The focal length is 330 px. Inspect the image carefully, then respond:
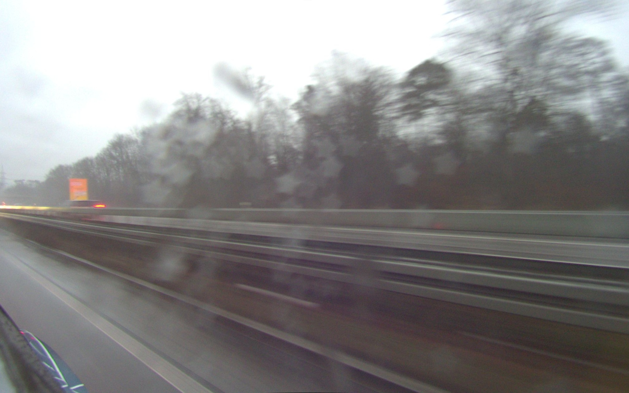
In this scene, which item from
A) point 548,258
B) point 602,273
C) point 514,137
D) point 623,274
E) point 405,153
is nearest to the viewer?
point 623,274

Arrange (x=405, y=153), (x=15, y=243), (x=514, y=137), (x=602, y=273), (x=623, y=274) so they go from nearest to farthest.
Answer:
(x=623, y=274) < (x=602, y=273) < (x=15, y=243) < (x=514, y=137) < (x=405, y=153)

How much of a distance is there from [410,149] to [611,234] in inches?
1470

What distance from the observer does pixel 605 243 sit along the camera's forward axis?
257 cm

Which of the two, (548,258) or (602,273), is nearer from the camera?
(602,273)

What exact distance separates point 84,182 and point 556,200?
262ft

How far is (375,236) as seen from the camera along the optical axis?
370cm

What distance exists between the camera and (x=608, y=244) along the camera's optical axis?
250 cm

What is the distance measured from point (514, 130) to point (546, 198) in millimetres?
30710

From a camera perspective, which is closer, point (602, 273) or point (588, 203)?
point (588, 203)

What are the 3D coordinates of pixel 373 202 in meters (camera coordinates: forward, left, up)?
(3.80, -0.74, -0.08)

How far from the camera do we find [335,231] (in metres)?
4.12

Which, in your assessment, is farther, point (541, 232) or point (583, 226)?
point (541, 232)

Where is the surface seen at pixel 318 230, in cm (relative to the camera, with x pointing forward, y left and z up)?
(427, -12, -44)

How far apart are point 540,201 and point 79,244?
11919mm

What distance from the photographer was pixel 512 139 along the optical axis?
2842 cm

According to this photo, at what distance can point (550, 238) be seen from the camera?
269 centimetres

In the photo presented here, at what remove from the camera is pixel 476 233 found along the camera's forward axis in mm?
3041

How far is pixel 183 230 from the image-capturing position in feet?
25.6

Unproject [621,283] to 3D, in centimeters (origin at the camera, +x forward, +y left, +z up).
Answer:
(252, -240, -66)

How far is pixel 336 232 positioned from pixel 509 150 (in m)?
30.7

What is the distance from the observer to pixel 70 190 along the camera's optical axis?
64800mm

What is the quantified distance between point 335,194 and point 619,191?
263 centimetres
